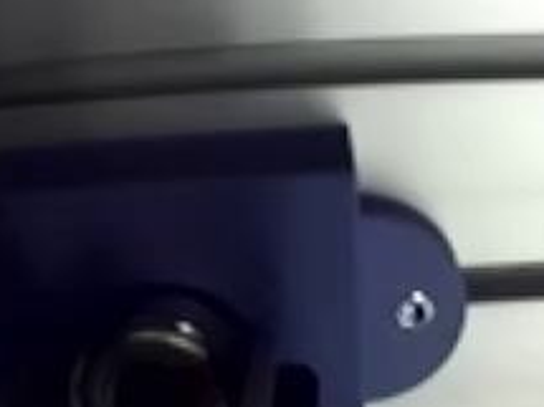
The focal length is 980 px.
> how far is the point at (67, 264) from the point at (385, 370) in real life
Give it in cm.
Roughly 7.0 centimeters
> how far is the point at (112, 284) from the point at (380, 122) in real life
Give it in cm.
Roughly 6.0 centimeters
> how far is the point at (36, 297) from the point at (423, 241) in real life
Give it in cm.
Roughly 7.6 centimeters
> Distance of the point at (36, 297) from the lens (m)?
Roughly 0.180 meters
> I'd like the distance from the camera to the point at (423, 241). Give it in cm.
Roughly 19.2 centimeters
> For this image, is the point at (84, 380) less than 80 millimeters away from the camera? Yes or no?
No
